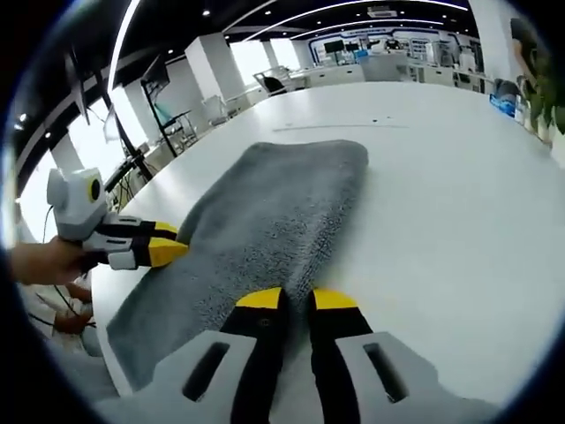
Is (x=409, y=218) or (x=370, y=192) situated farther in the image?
(x=370, y=192)

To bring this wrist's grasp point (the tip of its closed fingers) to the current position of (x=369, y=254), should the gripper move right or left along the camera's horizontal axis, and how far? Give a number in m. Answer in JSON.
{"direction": "right", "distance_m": 0.048}

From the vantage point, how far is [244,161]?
0.256m

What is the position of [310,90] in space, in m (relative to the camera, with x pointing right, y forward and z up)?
(0.090, 0.788, 0.567)

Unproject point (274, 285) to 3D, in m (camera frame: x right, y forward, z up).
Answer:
(-0.012, 0.121, -0.055)

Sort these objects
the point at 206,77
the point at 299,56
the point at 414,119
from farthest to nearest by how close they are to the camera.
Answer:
the point at 299,56 > the point at 206,77 > the point at 414,119

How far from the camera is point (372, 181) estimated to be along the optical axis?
0.190m

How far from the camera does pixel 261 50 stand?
4.316 m

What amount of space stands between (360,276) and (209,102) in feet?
12.076

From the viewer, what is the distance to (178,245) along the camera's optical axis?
0.175 m

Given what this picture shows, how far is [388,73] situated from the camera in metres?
1.515

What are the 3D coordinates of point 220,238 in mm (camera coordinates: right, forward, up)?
(-70, 172, -31)

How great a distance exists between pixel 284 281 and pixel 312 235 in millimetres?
40

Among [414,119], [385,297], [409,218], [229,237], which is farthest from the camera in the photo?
[414,119]

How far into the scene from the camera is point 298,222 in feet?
0.498

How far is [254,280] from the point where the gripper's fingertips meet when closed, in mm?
38

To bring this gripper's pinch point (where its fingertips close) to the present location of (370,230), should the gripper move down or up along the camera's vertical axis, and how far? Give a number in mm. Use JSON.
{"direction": "up", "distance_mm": 35}

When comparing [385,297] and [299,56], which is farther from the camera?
[299,56]

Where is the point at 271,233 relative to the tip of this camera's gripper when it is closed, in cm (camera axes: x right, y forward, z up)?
(-2.8, 2.4, 3.3)

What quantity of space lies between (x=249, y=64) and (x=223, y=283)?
19.127ft

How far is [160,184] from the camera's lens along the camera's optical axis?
0.448 metres

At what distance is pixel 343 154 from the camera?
195 millimetres

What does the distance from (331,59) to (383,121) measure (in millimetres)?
5884

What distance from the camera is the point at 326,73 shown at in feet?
6.870

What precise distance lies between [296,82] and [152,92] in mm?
2105

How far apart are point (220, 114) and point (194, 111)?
5.970ft
